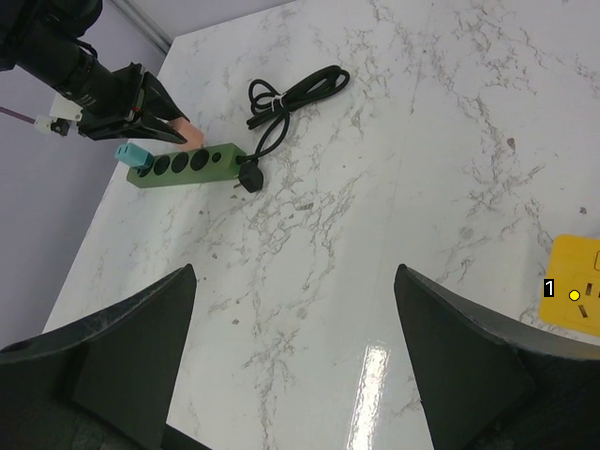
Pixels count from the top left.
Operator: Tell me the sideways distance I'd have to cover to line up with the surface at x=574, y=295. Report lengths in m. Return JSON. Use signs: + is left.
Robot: {"left_m": -0.18}
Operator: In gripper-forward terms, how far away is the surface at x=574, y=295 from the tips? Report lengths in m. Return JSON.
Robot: {"answer_m": 0.03}
